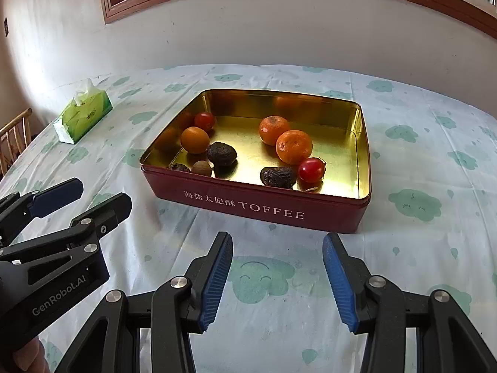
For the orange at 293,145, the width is 4.2 centimetres.
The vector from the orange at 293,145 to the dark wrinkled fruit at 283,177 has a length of 4.7 centimetres.
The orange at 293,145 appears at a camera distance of 25.7 centimetres.
